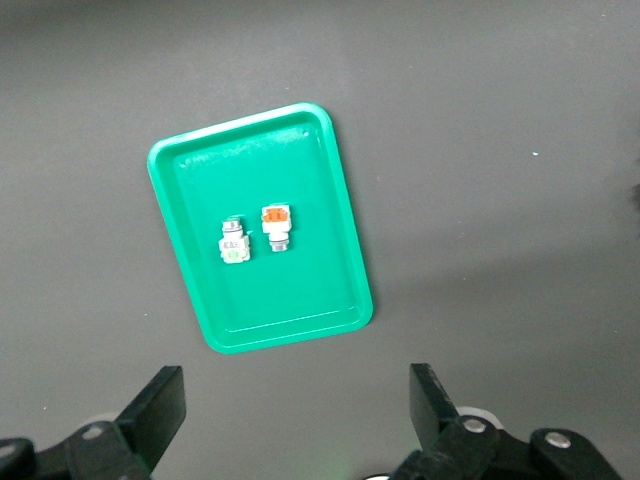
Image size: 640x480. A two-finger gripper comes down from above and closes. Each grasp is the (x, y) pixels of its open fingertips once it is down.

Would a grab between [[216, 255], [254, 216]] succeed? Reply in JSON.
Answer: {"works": true}

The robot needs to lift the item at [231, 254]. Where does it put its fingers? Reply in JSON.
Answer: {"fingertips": [[217, 241], [255, 236]]}

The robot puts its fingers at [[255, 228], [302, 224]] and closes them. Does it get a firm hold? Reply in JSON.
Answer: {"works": true}

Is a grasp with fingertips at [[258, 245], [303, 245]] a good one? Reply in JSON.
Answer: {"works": true}

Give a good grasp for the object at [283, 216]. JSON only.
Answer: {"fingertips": [[259, 225], [298, 226]]}

